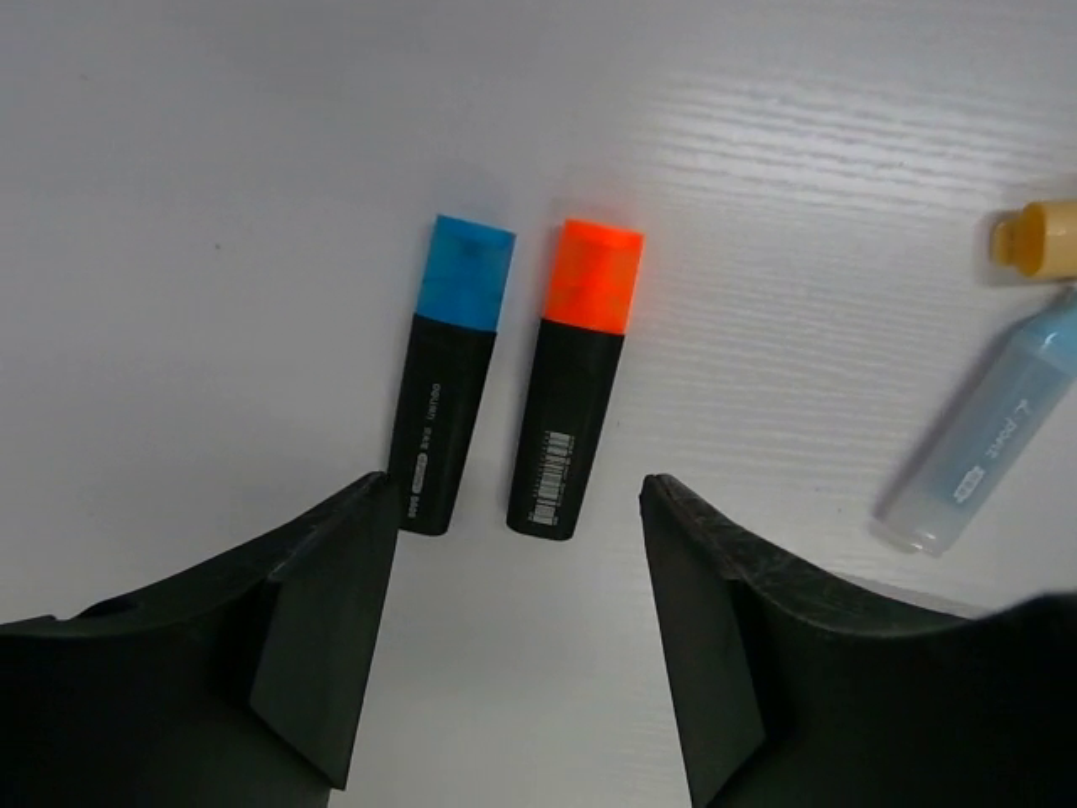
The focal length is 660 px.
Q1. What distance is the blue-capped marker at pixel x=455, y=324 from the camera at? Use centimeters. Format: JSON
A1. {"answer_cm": 20.8}

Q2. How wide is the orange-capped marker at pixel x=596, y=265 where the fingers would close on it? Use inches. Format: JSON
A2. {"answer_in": 1.0}

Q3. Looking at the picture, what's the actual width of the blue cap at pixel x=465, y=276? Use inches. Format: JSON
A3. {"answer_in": 1.0}

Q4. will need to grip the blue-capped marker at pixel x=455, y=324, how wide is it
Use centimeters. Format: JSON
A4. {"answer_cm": 2.6}

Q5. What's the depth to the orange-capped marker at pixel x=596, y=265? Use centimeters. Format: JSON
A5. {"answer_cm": 20.4}

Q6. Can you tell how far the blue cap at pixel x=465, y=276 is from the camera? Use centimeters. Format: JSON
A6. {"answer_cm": 20.6}

